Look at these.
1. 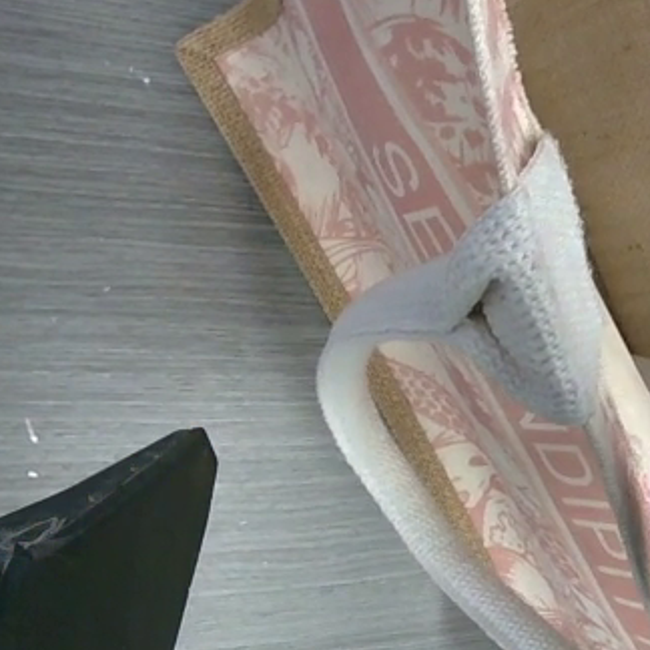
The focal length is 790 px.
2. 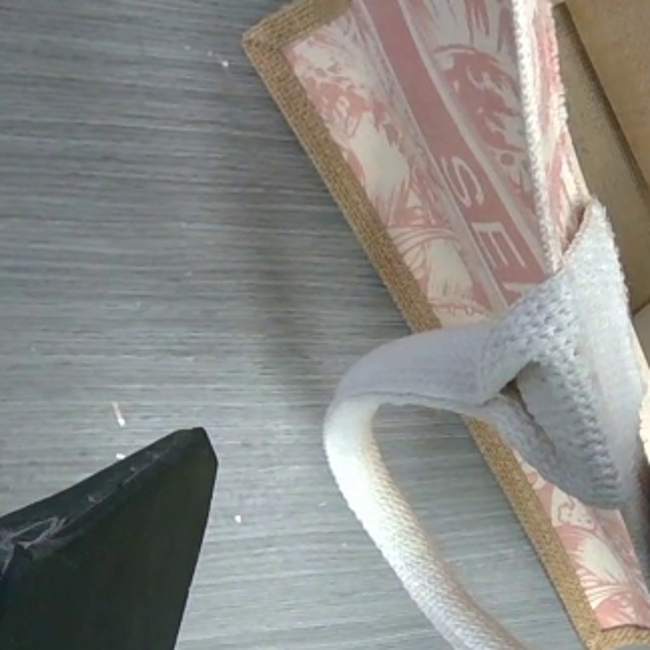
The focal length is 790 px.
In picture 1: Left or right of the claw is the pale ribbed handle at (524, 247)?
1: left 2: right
2
